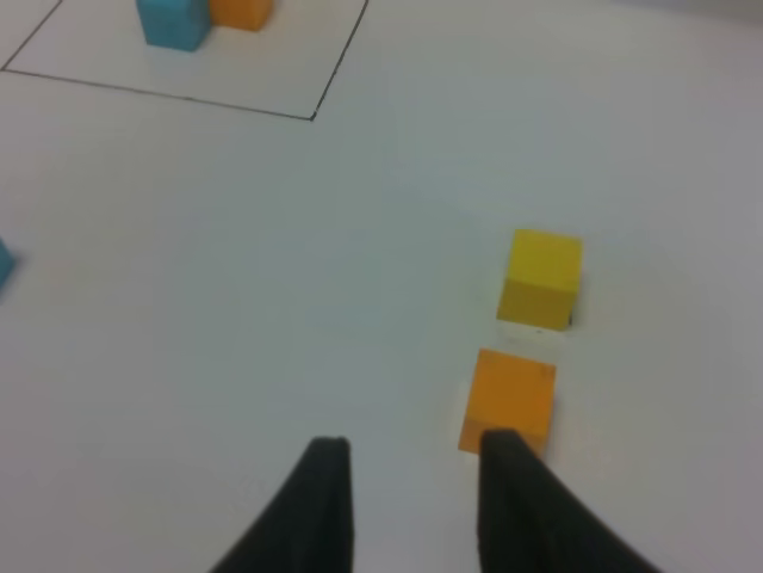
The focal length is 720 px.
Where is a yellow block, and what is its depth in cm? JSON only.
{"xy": [541, 285], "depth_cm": 40.2}
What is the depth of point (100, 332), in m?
0.43
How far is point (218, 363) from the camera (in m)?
0.41
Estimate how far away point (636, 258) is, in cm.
46.8
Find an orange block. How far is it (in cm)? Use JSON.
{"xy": [513, 387], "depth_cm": 36.3}
